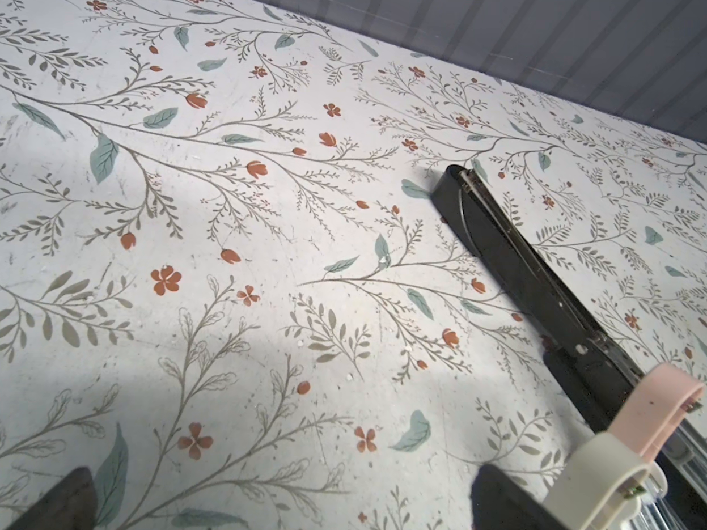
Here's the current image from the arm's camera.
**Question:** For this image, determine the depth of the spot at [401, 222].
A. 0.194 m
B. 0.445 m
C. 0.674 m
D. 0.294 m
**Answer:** D

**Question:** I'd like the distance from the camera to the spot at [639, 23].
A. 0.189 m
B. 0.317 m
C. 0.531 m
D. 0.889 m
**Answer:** C

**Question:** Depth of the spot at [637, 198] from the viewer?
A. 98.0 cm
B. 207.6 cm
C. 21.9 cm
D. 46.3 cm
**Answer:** D

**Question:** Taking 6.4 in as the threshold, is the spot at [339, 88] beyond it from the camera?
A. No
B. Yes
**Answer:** B

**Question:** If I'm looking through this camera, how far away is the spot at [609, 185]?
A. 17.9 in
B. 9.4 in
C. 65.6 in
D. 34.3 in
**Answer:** A

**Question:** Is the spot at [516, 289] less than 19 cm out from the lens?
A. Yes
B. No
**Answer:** B

